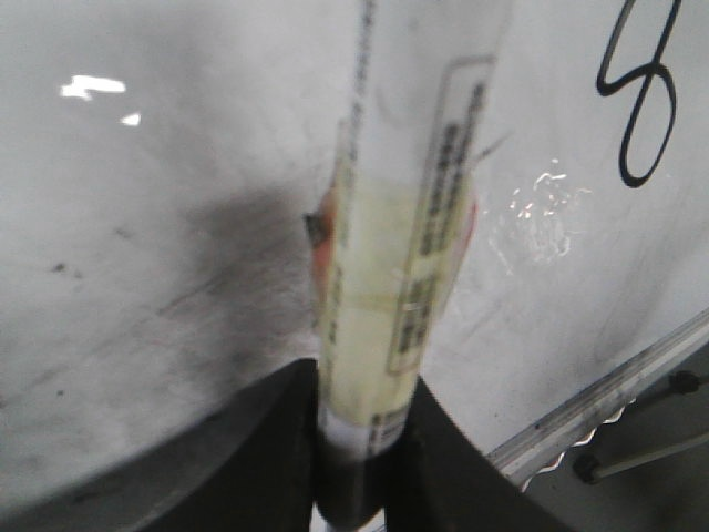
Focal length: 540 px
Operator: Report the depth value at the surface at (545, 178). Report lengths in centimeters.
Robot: 15.9cm.
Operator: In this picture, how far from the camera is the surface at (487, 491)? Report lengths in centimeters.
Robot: 7.0cm.
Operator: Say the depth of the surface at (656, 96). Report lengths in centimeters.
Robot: 18.4cm.
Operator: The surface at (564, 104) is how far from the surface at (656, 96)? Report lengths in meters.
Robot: 0.054m.
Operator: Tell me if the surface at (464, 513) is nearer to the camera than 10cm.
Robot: Yes.
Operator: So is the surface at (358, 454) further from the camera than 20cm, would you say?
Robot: No.
